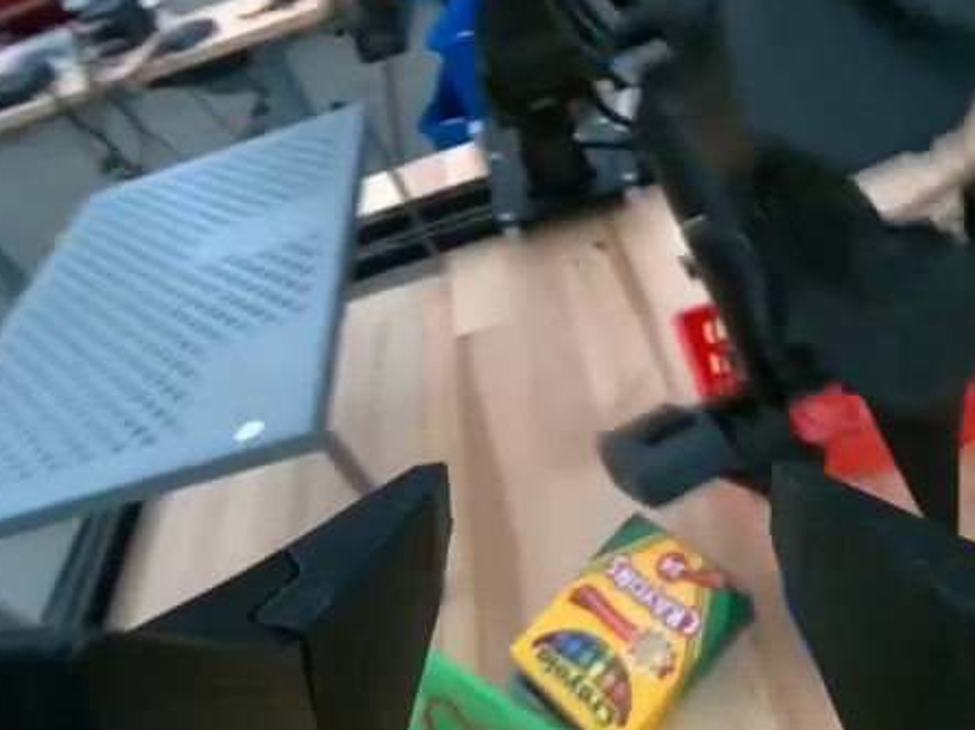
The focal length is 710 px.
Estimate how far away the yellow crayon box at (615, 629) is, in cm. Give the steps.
Actual size ~ 7.2 cm
Edges: (565, 589), (686, 685)
Size in the image = sqrt((686 - 565)**2 + (685 - 589)**2) = 154 px
Depth = focal length * actual size / size in the image = 710 * 7.2 / 154 = 33.2 cm
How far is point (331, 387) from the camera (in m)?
0.318
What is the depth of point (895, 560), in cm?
7.4
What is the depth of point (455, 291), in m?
0.590
